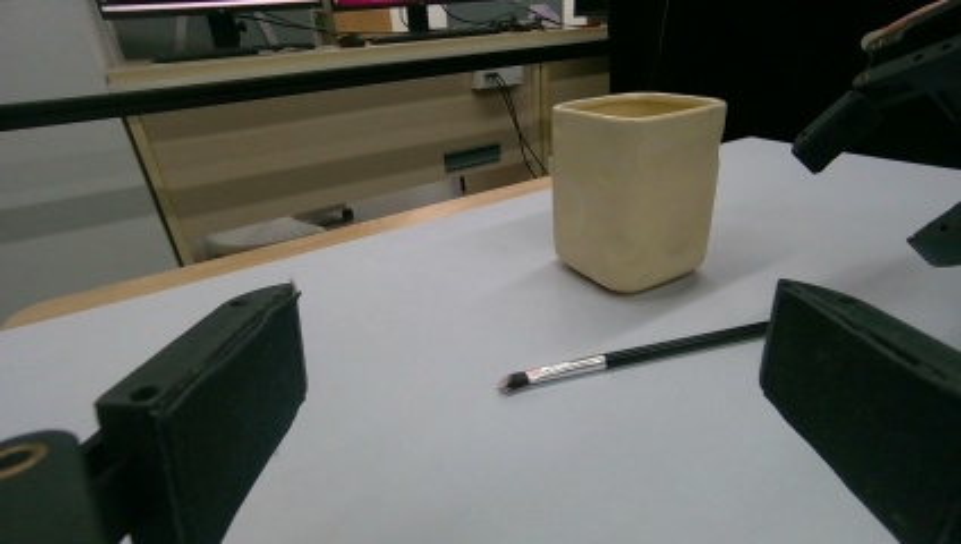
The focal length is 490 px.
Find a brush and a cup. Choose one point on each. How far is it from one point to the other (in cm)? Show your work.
Brush: pixel (638, 354), depth: about 25.0 cm
Cup: pixel (635, 191), depth: about 27.2 cm
Offset across the image: about 8.7 cm
Depth offset = 27.2 - 25.0 = 2.2 cm
Straight-line distance = sqrt(offset across the image^2 + depth offset^2) = sqrt(8.7^2 + 2.2^2) = 9.0 cm
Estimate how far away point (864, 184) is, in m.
0.46
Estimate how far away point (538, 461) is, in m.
0.20
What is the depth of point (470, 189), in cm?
208.3
